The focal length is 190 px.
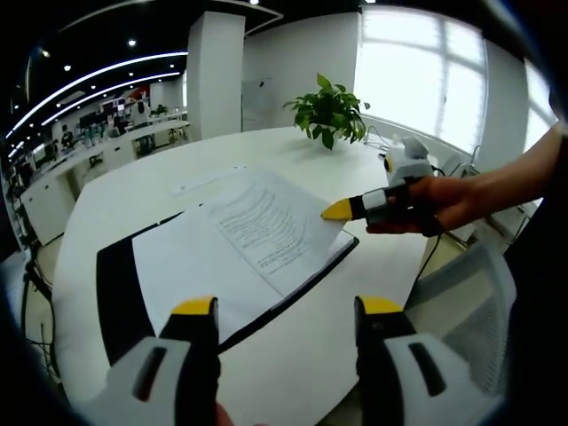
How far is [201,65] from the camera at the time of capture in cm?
181.4

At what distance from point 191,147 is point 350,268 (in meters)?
0.952

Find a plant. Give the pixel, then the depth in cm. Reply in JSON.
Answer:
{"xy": [329, 112], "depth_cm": 75.8}

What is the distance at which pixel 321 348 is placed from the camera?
18.5 centimetres

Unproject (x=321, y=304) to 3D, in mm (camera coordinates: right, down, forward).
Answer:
(50, 130, 240)

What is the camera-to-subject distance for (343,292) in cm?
25.7

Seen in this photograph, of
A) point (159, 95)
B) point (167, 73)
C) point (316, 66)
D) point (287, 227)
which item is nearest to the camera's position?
point (287, 227)

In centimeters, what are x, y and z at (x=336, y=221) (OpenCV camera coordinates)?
(7.6, 1.2, 27.3)

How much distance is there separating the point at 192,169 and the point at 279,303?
59.1 centimetres

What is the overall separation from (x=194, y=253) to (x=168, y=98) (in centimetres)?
783.5

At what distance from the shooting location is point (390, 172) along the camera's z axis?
261 mm

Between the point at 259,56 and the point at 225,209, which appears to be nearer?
the point at 225,209

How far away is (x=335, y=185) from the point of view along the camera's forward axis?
0.553 meters

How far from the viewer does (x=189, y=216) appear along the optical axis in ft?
1.234

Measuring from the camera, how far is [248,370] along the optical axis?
156 mm

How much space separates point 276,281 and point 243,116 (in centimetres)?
387.8

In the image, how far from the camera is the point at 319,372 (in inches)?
6.21

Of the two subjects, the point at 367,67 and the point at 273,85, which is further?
the point at 273,85
